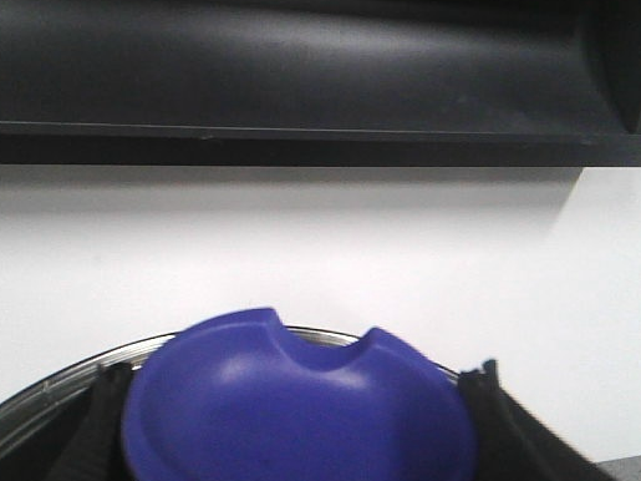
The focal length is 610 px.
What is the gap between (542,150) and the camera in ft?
1.31

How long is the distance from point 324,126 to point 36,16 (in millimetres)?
162

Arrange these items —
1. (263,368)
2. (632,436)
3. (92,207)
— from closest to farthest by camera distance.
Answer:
(263,368) → (92,207) → (632,436)

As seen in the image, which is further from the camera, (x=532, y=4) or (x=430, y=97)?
(x=532, y=4)

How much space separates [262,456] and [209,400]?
1.3 cm

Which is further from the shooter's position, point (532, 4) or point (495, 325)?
point (495, 325)

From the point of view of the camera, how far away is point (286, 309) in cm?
44.5

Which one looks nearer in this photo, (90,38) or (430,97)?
(90,38)

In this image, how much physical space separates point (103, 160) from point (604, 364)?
1.535 ft

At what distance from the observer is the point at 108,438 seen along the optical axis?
95 mm

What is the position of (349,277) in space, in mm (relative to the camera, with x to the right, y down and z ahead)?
(21, 27, 455)

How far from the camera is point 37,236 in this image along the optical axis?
14.76 inches

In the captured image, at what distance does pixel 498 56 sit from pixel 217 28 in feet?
0.60

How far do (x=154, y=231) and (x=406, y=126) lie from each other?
6.84 inches

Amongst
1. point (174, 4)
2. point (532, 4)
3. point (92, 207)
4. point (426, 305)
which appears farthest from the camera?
point (426, 305)

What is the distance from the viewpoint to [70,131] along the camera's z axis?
30.1 cm

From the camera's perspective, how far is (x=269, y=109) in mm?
347

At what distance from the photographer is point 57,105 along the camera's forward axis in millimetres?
310

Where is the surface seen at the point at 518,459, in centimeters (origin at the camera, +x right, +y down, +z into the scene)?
(2.9, 3.2, 9.1)

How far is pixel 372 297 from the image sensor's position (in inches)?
18.34

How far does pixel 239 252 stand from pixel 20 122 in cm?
16.9

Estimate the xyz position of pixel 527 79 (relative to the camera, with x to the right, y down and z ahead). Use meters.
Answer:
(0.136, -0.106, 0.410)

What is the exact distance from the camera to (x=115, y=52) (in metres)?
0.33
